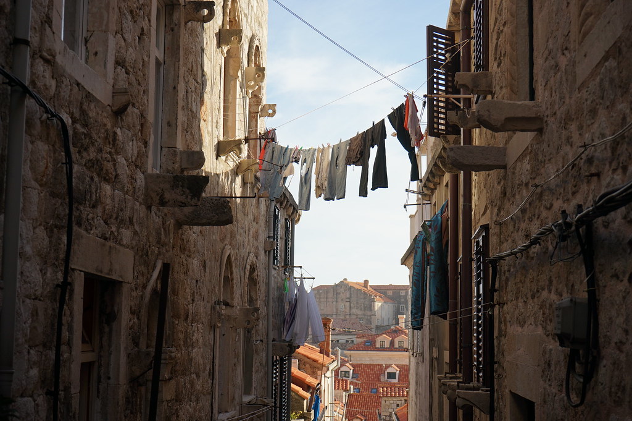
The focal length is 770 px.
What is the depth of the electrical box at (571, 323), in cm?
442.6
